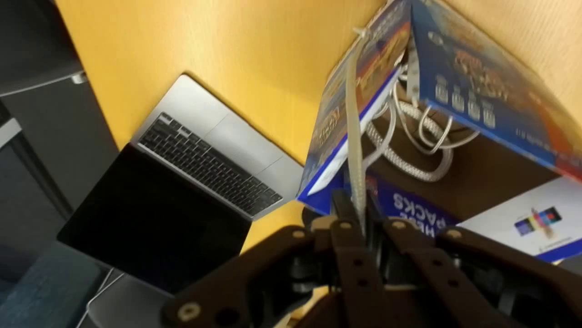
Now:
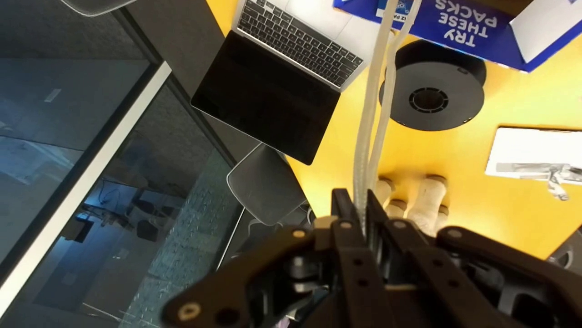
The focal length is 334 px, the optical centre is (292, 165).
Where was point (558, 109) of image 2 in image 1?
hidden
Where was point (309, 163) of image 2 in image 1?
hidden
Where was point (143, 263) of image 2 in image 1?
out of view
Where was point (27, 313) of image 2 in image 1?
out of view
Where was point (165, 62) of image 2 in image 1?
[14, 120]
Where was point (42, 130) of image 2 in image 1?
out of view
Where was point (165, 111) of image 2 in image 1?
[0, 176]
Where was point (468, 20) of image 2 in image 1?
[424, 222]
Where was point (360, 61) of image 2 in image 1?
[279, 197]
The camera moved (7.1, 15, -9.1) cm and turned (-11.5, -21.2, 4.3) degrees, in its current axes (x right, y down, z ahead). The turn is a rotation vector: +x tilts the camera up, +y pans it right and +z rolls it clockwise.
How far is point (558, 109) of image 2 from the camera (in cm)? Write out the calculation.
In image 1: hidden, so can't triangulate
Depth: about 66.7 cm
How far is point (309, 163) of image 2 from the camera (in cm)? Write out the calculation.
In image 1: hidden, so can't triangulate
Depth: about 75.9 cm
